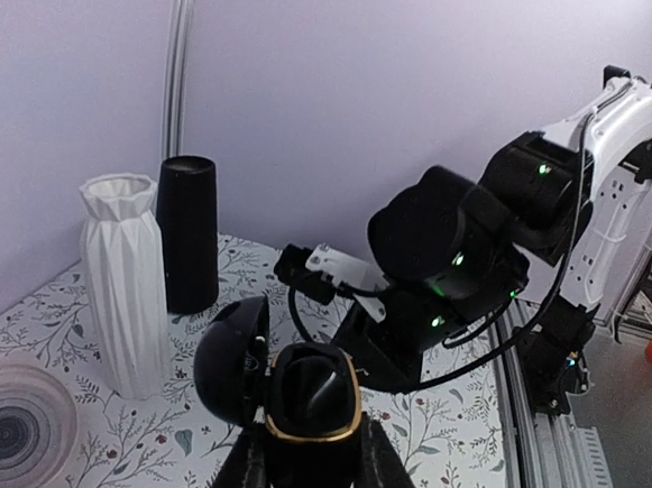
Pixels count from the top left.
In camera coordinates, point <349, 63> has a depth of 0.623 m.
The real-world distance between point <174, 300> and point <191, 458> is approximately 0.239 m.
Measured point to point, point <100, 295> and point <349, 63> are 0.545 m apart.
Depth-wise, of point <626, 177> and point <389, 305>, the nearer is point <389, 305>.
